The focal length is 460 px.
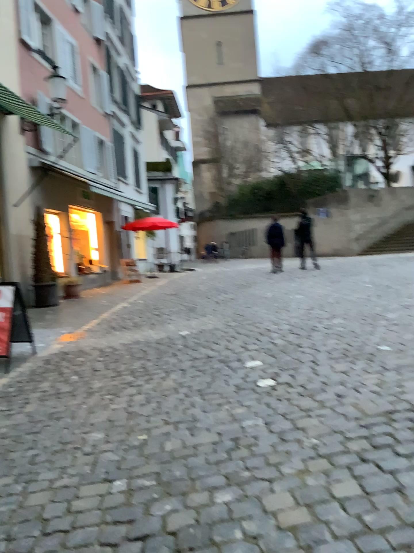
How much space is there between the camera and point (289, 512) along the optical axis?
207 cm

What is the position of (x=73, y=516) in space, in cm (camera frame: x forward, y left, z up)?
(229, 67, -123)

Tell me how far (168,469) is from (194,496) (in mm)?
347

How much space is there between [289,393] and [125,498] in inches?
59.8

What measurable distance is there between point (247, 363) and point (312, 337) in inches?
37.1

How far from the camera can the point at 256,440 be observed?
2.78 metres

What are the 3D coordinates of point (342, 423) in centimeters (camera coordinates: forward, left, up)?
(285, -85, -95)

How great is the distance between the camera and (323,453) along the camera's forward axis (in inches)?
99.4

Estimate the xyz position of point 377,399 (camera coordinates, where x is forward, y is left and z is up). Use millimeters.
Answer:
(3113, -1168, -879)

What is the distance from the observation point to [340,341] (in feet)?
14.9

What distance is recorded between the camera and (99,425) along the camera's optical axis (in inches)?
132

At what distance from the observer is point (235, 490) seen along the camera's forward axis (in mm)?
2299

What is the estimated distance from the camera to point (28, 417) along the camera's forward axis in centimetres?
368

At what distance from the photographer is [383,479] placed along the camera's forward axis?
7.27ft

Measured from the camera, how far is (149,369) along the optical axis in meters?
4.53
